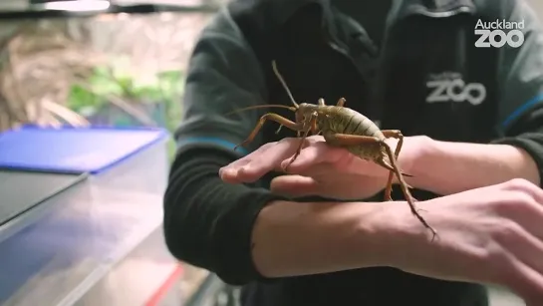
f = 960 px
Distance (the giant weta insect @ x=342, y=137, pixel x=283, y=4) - 277 mm
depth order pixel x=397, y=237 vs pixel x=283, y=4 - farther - pixel x=283, y=4
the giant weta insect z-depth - 828 mm
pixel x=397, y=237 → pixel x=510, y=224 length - 97 mm
